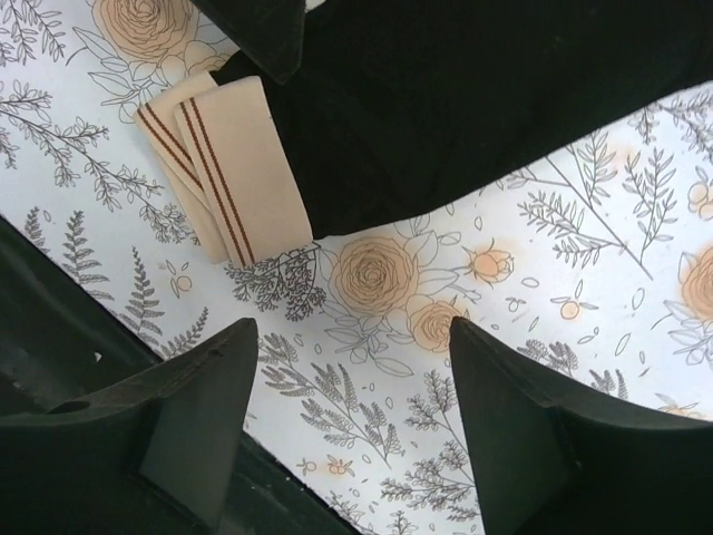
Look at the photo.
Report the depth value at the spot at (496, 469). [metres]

Somewhere near 0.099 metres.

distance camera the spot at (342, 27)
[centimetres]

Maybe 17.2 centimetres.

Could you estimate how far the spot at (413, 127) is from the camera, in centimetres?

17.9 centimetres, roughly.

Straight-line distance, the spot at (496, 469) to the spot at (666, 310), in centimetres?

~16.9 centimetres

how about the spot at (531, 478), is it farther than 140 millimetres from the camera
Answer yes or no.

no

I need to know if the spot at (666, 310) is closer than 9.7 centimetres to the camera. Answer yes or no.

no

